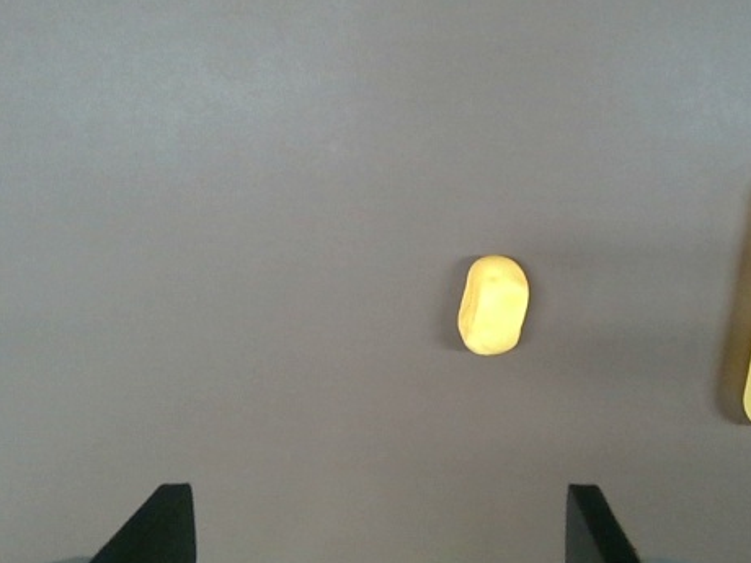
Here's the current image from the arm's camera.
Operator: What would you say the width of the potato is (cm)? No need to be exact. Leave out the unit.
Robot: 6
Operator: What does the potato measure lengthwise (cm)? No need to be exact. Leave out the unit.
Robot: 9
Operator: What's the z-distance of the potato from the camera (cm)? No need to be exact. Leave out the unit.
Robot: 56
